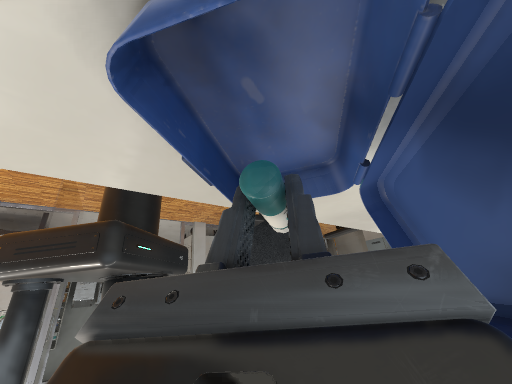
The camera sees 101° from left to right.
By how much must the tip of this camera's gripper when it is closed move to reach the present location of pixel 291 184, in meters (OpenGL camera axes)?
(0.012, 0.004, 0.022)

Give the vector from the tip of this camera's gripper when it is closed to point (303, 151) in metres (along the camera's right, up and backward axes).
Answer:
(0.042, 0.043, -0.075)

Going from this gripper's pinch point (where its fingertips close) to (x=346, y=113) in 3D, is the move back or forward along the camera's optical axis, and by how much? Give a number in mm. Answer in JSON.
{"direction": "forward", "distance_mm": 26}

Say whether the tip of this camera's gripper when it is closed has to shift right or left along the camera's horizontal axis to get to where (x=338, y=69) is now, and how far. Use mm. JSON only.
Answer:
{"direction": "right", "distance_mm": 46}

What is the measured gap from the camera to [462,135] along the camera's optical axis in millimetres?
121

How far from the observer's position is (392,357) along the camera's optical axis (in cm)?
4.0

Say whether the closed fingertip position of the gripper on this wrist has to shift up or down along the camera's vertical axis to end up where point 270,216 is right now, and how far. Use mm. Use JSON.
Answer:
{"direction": "down", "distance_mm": 18}

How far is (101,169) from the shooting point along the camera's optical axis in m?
0.23

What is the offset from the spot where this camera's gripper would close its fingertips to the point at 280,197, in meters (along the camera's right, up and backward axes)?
(0.005, -0.004, 0.027)

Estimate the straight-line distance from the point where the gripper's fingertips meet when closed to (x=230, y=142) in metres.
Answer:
0.08

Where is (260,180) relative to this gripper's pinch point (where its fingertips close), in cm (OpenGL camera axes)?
(-0.8, 0.5, 3.7)

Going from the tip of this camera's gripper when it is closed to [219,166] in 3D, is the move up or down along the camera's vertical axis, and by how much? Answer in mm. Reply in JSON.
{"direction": "up", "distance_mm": 25}

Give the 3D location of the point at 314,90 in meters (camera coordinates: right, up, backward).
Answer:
(0.044, 0.076, -0.158)

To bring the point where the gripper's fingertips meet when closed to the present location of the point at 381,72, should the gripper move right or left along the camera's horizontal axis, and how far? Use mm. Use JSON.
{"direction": "right", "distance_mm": 60}

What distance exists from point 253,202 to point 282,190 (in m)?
0.02

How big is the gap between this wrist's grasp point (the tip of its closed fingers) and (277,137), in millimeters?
73

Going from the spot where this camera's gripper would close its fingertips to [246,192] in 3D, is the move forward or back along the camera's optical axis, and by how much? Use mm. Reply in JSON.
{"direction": "back", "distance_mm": 36}

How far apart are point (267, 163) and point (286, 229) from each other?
0.290 feet

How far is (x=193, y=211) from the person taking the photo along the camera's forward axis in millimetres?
2466

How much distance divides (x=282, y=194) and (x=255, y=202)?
1.8 centimetres
